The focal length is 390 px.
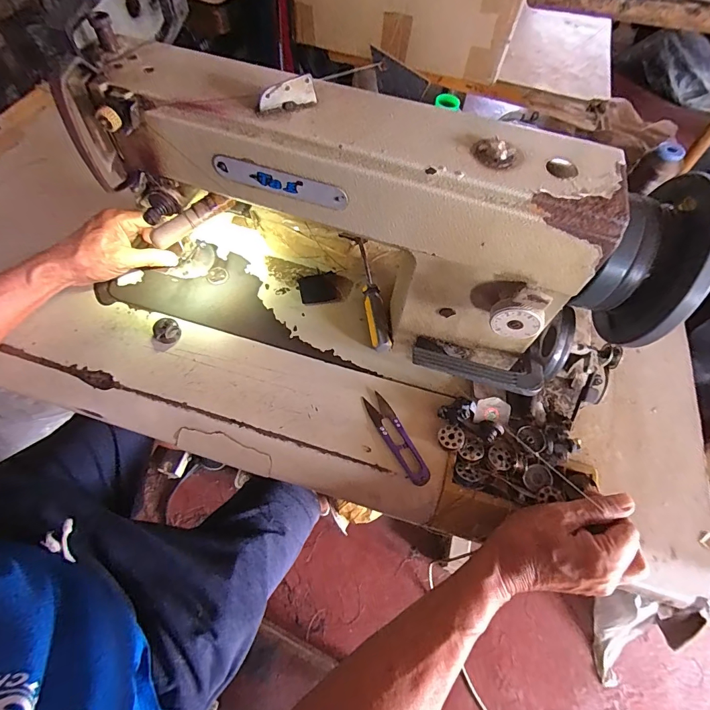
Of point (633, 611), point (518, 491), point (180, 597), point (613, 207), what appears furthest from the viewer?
point (633, 611)

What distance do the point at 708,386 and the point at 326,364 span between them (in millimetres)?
794

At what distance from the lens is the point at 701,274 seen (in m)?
0.254

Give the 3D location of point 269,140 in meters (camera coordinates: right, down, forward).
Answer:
(-0.060, -0.152, 0.275)

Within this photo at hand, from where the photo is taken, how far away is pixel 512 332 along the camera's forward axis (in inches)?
12.66

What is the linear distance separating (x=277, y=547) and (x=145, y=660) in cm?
16.8

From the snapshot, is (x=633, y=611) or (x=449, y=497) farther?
(x=633, y=611)

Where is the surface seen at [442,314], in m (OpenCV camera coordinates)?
(0.082, -0.038, 0.366)

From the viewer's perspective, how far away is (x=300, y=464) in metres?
0.384

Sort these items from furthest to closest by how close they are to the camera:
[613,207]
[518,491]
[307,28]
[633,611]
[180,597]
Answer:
[633,611] → [307,28] → [180,597] → [518,491] → [613,207]

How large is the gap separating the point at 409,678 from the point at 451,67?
0.886m

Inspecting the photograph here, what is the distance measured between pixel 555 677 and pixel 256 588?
0.913 metres

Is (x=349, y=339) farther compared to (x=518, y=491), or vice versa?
(x=349, y=339)

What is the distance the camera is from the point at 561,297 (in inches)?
12.16

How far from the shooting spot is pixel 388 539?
3.419ft

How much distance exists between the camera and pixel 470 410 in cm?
39.4

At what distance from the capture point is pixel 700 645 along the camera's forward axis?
97.6 cm

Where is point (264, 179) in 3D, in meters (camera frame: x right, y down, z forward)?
(-0.069, -0.134, 0.298)

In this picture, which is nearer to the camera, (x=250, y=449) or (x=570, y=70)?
(x=250, y=449)

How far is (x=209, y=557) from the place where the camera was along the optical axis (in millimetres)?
462

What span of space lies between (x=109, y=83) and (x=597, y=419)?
1.727ft

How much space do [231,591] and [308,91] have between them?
49.8cm

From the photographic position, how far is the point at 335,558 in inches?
40.83
